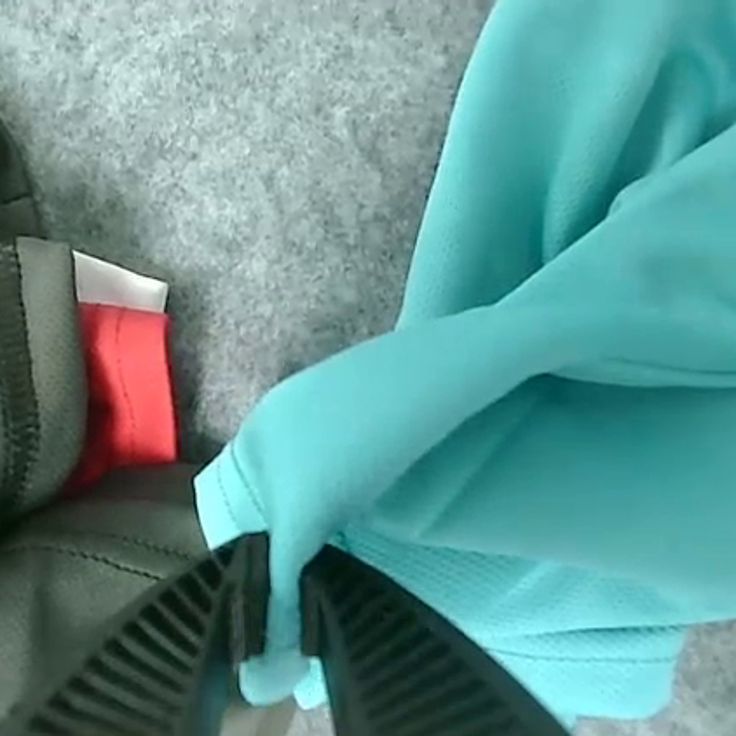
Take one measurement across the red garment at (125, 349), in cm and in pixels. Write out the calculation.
True size: about 4.8 cm
Endpoints: (123, 465), (127, 270)
Size in pixels = sqrt((127 - 123)^2 + (465 - 270)^2) = 195 px
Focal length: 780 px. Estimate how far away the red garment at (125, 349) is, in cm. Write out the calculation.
Distance from the camera = focal length * true size / size in pixels = 780 * 4.8 / 195 = 19.2 cm
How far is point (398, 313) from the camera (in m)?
0.184
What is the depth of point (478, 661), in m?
0.098
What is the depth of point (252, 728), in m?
0.176
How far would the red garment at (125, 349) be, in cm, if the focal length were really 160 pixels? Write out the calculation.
Distance from the camera = focal length * true size / size in pixels = 160 * 4.8 / 195 = 3.9 cm
